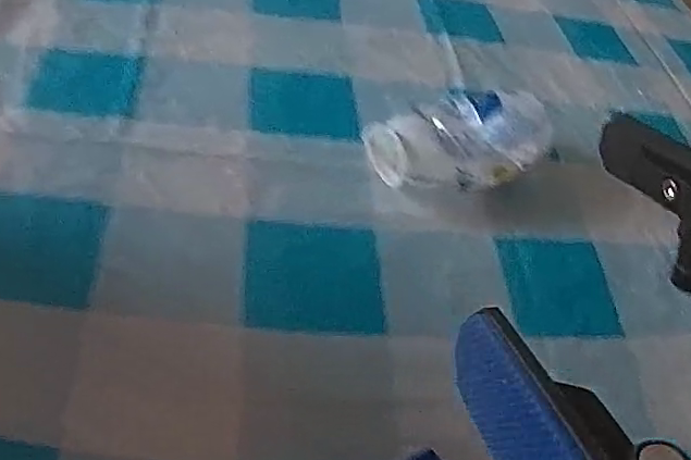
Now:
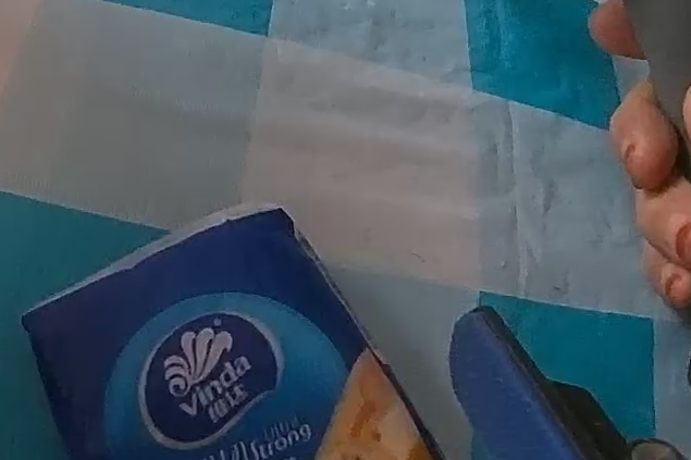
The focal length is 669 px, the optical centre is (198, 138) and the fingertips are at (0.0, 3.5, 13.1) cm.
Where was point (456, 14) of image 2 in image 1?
[500, 285]
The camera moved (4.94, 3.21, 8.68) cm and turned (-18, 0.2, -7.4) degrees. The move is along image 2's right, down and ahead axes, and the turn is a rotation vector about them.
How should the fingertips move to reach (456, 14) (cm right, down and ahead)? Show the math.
Same point in image 1: (500, 285)
Lens distortion: too large to triangulate
Depth ≈ 18.1 cm
Right of the camera ≈ 7.5 cm
Down from the camera ≈ -3.6 cm
Offset = (right, down, depth) - fingertips = (7.5, -3.6, 18.1) - (0.0, 3.5, 13.1) = (7.5, -7.1, 5.0) cm
Is that point where the fingertips would close? no
